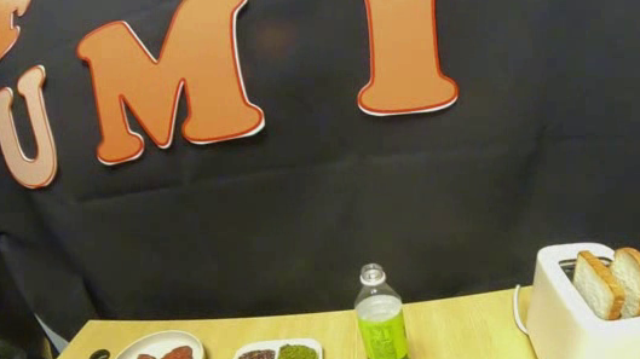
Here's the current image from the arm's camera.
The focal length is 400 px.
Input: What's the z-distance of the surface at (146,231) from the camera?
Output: 746 mm.
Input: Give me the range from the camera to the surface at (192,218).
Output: Roughly 725 mm.
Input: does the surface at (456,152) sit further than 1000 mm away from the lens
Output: No.
